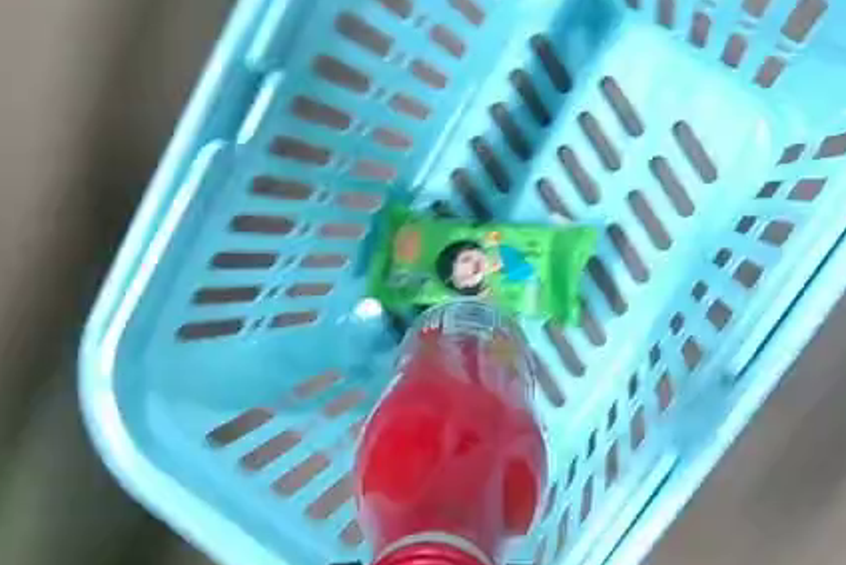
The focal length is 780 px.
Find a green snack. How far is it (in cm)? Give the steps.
Position in the image: (429, 258)
Endpoints: (372, 253), (582, 280)
Span in the image = √((582 − 372)² + (280 − 253)²) = 212 px
True span ≈ 11.9 cm
Depth = focal length × true span / span in the image = 780 × 11.9 / 212 = 43.8 cm
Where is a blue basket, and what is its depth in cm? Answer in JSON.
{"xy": [687, 52], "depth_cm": 40.1}
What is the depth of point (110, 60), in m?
0.503
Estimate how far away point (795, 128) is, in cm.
37.9
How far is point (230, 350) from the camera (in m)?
0.386
